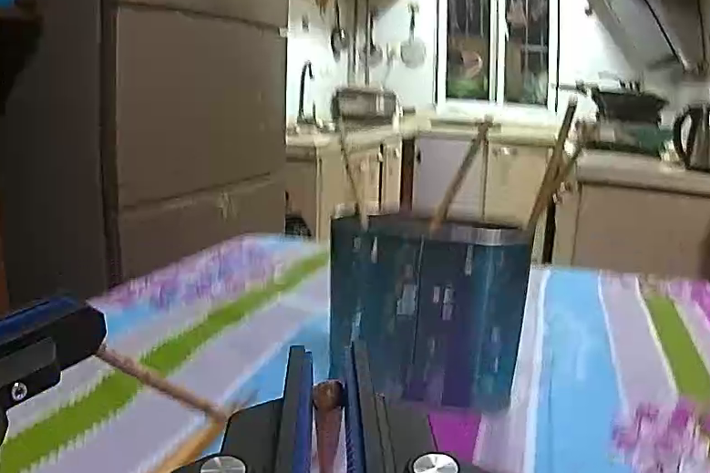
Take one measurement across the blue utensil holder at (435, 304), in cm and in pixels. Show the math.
Real span ≈ 14.3 cm
Edge pixels: (330, 300), (523, 320)
Span in pixels = sqrt((523 - 330)^2 + (320 - 300)^2) = 194 px
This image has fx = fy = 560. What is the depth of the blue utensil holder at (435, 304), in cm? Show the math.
Distance = focal length * real span / span in pixels = 560 * 14.3 / 194 = 41.3 cm
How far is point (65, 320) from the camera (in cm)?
15.1
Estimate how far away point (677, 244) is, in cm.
139.4
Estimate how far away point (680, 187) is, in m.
1.365
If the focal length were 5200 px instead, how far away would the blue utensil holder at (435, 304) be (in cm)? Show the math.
Distance = focal length * real span / span in pixels = 5200 * 14.3 / 194 = 383.3 cm
